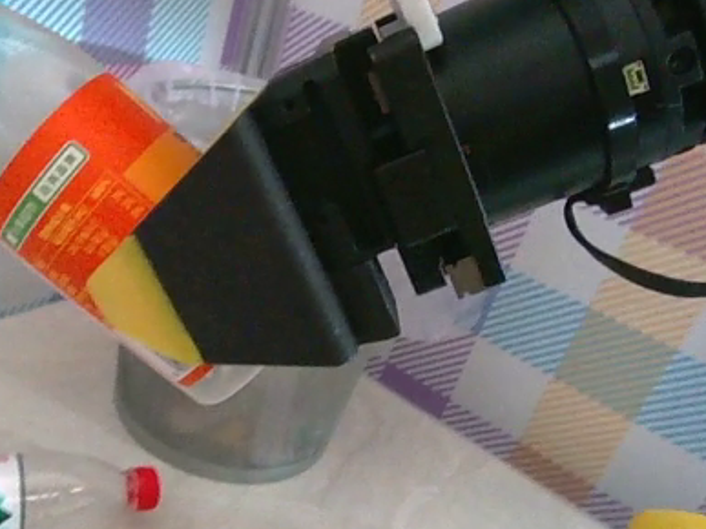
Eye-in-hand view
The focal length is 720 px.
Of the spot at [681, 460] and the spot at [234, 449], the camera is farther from the spot at [681, 460].
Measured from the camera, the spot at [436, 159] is 15.0 centimetres away.
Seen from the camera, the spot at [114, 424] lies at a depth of 61.2 centimetres.
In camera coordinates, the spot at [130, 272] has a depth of 16.3 centimetres.
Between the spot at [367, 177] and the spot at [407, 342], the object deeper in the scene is the spot at [407, 342].
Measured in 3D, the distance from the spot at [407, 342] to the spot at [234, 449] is 33.6 centimetres.
